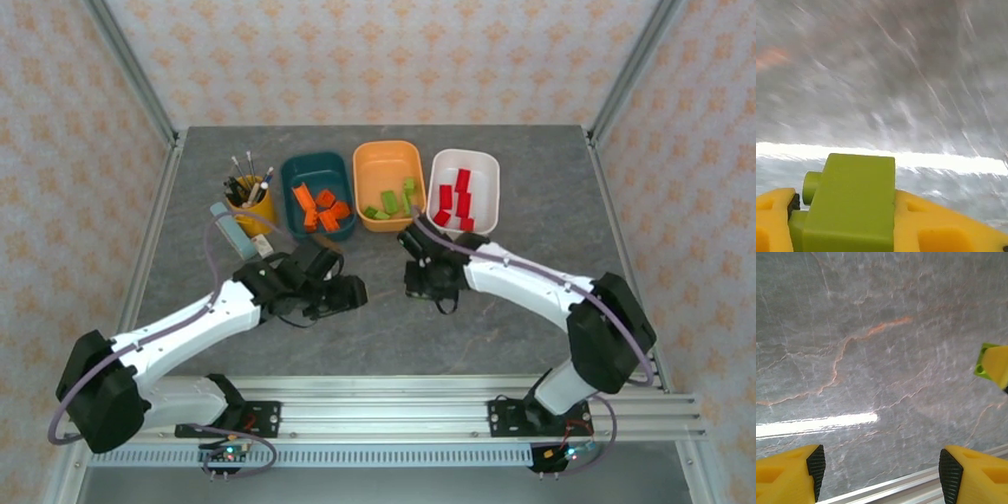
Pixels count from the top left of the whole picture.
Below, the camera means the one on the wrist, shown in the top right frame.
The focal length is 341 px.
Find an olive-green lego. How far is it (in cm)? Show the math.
Pixel: (849, 218)
Opposite edges: (790, 221), (893, 225)
Apparent span = √((893 − 790)² + (225 − 221)²) = 103 px
Actual span ≈ 2.2 cm
Distance from the camera = focal length × actual span ÷ apparent span = 341 × 2.2 ÷ 103 = 7.3 cm
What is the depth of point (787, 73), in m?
0.16
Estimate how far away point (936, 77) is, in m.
0.15
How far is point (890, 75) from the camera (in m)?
0.15
